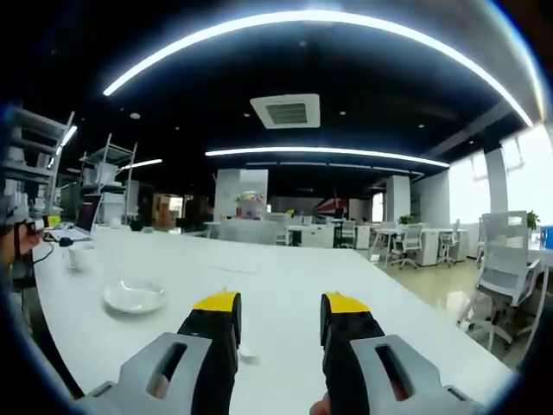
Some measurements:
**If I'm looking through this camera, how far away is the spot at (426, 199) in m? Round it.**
4.6

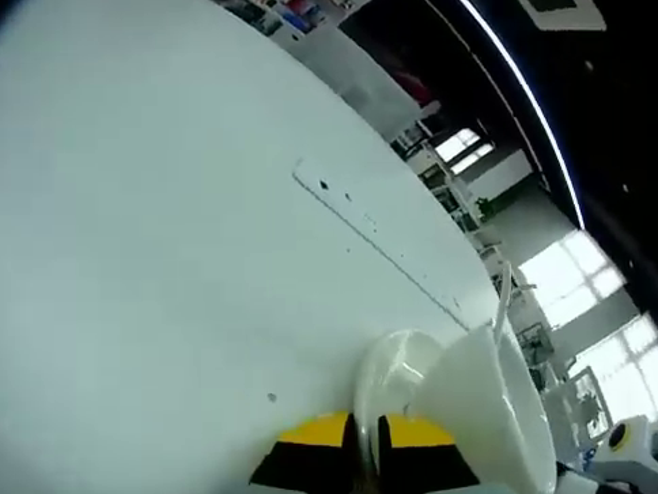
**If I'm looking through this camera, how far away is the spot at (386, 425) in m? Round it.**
0.1

